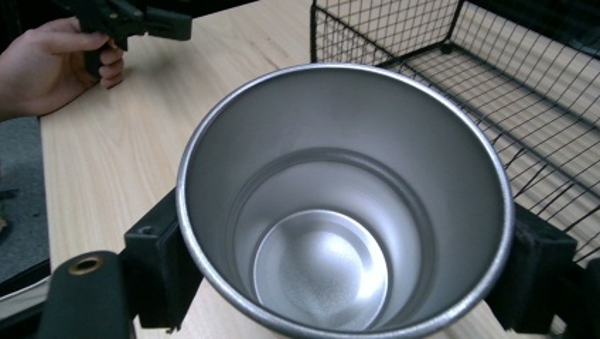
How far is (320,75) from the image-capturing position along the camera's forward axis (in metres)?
0.09

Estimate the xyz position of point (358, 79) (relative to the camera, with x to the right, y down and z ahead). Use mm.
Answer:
(16, -25, 85)

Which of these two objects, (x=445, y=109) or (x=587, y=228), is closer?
(x=445, y=109)

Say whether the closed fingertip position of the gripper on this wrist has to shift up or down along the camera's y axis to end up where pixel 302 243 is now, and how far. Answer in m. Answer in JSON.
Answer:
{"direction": "down", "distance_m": 0.020}

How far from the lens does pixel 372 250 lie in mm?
106

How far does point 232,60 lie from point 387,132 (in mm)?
352

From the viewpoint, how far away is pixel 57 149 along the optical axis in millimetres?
306

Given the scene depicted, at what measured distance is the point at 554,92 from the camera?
1.104ft

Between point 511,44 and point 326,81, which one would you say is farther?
point 511,44

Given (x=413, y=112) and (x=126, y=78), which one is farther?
(x=126, y=78)

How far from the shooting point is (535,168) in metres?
0.27

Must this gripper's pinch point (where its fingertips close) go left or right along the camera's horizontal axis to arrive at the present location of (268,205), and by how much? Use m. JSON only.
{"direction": "left", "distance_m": 0.019}

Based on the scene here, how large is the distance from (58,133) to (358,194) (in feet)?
1.15

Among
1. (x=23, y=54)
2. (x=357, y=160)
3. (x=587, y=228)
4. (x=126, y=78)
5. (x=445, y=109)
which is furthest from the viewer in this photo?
(x=126, y=78)

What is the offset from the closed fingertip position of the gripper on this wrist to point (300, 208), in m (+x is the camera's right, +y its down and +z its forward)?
(-0.008, 0.008, 0.001)

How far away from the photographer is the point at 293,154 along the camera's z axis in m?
0.10

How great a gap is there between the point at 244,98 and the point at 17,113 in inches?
14.76

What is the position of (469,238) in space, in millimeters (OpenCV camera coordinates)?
(39, 16, 71)

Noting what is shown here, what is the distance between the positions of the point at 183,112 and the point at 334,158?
0.28m

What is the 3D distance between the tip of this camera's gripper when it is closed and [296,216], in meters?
0.01

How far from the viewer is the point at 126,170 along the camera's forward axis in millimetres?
287

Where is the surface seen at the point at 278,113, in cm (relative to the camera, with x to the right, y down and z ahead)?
(-0.6, -1.6, 8.9)

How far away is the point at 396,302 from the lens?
9.1 cm

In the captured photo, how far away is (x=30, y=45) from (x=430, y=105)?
14.53 inches

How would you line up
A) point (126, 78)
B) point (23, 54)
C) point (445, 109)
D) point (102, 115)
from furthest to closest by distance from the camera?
point (126, 78), point (102, 115), point (23, 54), point (445, 109)

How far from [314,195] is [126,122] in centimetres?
29.7

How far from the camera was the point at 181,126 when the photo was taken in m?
0.32
